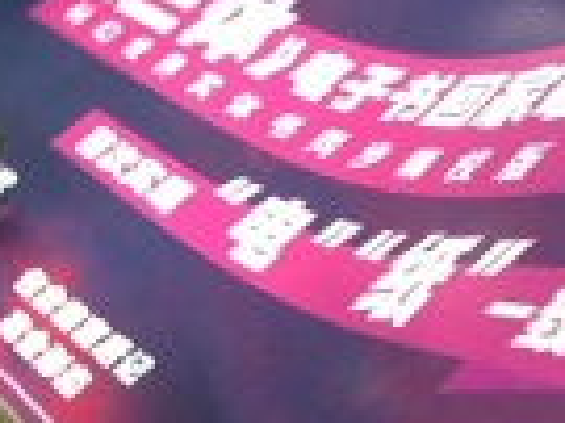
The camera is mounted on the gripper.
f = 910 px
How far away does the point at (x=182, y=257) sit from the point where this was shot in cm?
12.9 centimeters
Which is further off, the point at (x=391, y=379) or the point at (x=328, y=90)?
the point at (x=328, y=90)
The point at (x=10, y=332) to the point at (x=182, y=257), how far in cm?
2.7 centimeters
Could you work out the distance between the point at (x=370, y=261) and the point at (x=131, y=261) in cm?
3.4 centimeters
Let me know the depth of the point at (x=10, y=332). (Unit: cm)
12.6 centimeters
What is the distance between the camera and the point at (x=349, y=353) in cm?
11.1 centimeters
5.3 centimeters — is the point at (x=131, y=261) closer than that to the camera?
nope
